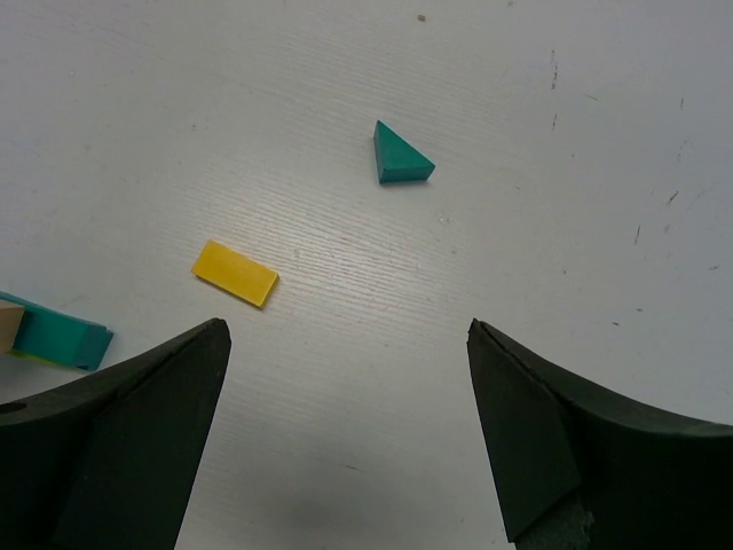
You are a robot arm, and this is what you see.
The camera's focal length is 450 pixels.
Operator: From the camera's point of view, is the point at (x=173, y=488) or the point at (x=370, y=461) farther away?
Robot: The point at (x=370, y=461).
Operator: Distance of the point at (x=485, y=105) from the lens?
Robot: 0.331 m.
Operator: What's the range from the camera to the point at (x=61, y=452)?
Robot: 0.068 m.
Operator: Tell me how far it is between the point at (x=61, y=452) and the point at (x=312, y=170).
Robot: 0.264 m.
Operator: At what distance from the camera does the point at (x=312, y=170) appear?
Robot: 0.311 m.
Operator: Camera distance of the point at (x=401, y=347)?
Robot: 0.299 m.
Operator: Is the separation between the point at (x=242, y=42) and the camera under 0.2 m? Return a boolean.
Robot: False
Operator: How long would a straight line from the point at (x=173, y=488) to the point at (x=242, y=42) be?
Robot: 0.309 m.
